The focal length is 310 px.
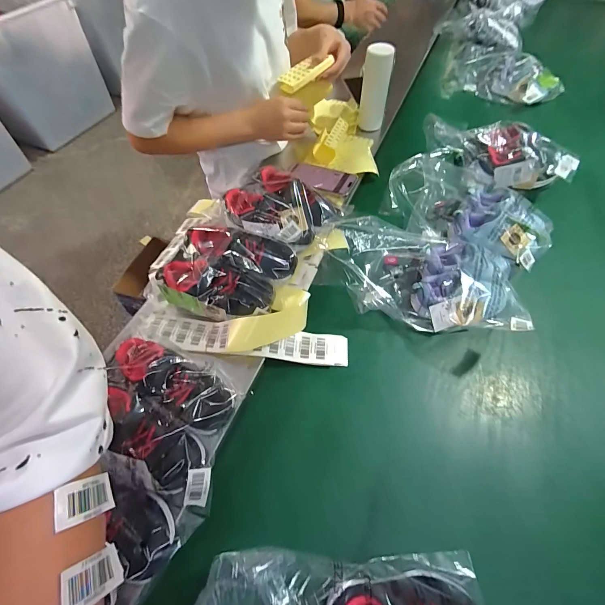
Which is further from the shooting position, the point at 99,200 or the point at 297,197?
the point at 99,200

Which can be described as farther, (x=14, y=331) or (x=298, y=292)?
(x=298, y=292)

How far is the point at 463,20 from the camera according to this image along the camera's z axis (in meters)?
1.045

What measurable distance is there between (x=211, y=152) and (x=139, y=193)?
123.0 cm

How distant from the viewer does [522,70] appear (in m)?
0.862

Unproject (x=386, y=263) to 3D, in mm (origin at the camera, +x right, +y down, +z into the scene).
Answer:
(152, -71, 569)

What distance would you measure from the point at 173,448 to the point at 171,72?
58.5 cm

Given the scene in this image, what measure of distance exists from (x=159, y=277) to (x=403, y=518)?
484 mm

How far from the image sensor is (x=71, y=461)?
0.680ft

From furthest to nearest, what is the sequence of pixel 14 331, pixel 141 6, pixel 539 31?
pixel 539 31 → pixel 141 6 → pixel 14 331

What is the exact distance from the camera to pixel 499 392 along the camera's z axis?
476 millimetres

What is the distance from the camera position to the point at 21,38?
5.385ft

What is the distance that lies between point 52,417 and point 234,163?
658mm

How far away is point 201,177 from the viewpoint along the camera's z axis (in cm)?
166.4

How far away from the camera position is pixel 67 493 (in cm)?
20.5

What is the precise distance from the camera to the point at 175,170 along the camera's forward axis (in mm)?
1749

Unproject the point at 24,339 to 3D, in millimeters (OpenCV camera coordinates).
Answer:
(-173, 23, 195)

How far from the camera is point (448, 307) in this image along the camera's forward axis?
1.638 feet

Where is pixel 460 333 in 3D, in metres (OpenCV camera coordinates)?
(0.266, 0.051, 0.527)

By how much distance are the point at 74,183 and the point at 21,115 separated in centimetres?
45.1

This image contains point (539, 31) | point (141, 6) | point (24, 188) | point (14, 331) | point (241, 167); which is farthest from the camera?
point (24, 188)

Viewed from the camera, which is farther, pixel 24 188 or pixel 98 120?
pixel 98 120

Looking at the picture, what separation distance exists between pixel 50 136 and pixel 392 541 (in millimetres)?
2531
